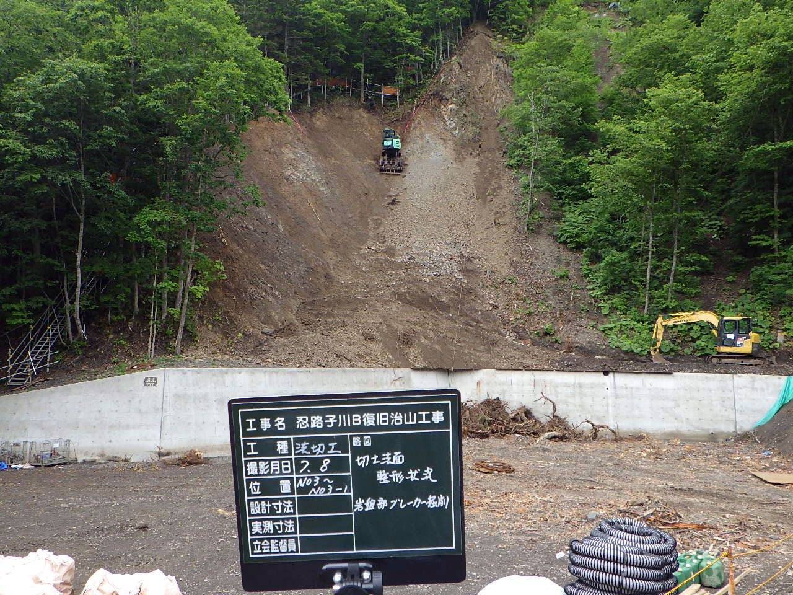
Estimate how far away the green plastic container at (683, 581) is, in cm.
543.4
